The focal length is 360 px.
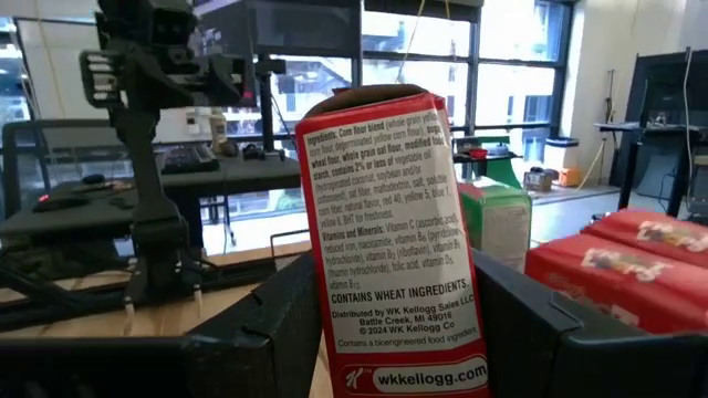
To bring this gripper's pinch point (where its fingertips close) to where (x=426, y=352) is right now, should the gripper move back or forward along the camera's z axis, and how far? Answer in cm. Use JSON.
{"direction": "back", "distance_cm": 2.7}

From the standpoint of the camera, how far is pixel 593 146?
15.138ft

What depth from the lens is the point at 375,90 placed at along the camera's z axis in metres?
0.094

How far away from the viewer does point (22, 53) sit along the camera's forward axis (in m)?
2.521

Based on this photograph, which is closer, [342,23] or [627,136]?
[627,136]

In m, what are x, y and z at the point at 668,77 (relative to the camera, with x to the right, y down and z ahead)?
(2.348, -0.936, 2.719)

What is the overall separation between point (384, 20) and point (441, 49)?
2.544ft

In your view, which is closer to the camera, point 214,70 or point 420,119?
point 420,119

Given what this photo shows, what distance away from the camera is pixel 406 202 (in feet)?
0.273

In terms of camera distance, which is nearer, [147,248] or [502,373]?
[502,373]

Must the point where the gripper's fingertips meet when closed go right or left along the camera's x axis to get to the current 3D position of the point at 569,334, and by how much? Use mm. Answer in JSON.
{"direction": "right", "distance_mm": 23}

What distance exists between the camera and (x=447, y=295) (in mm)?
81

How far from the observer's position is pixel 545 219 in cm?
347.9

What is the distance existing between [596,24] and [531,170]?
1.882 meters

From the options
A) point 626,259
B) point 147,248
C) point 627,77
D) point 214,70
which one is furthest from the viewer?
point 627,77

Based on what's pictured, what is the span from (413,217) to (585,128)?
537.5 centimetres

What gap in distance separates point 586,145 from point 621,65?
40.85 inches

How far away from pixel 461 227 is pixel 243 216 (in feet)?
12.151

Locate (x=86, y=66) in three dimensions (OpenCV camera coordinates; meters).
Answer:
(-0.270, -0.131, 0.349)

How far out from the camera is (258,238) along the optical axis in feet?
10.433

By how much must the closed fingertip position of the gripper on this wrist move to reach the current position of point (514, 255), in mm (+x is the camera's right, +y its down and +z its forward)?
(103, 23, 157)

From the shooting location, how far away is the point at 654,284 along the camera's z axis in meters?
0.128

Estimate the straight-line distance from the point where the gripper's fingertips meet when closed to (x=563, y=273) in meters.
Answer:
0.090

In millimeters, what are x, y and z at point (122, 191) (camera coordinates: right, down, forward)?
(-758, -27, 1128)

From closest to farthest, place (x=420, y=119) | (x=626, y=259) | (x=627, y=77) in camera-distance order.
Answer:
(x=420, y=119)
(x=626, y=259)
(x=627, y=77)

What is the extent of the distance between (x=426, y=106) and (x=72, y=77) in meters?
3.491

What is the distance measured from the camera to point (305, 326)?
0.081m
